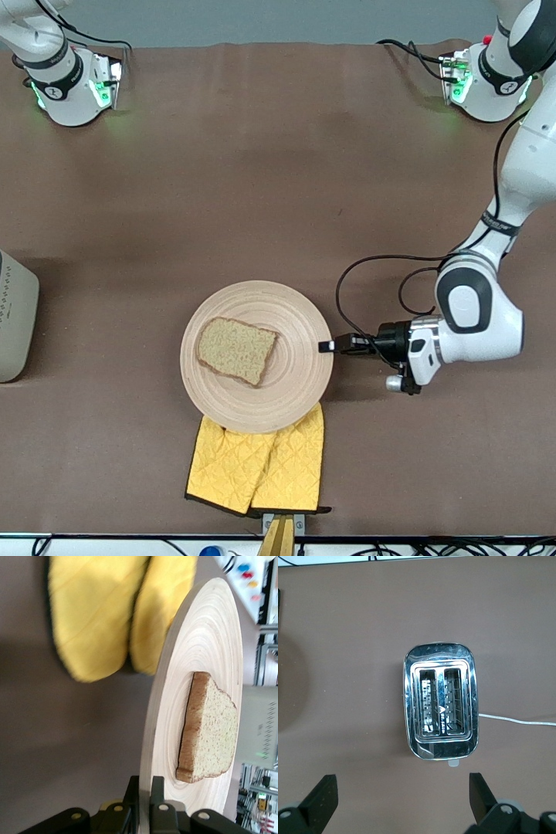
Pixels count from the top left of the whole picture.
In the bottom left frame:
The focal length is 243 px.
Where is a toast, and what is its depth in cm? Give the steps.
Pixel: (212, 729)
Endpoints: (202, 779), (217, 687)
Size in the image = √((217 − 202)² + (779 − 687)²) = 93 px
Actual size ≈ 10.7 cm
Distance = focal length × actual size ÷ size in the image = 243 × 10.7 ÷ 93 = 28.0 cm
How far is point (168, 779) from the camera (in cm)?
23.4
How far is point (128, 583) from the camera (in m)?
0.247
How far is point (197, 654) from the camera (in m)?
0.248
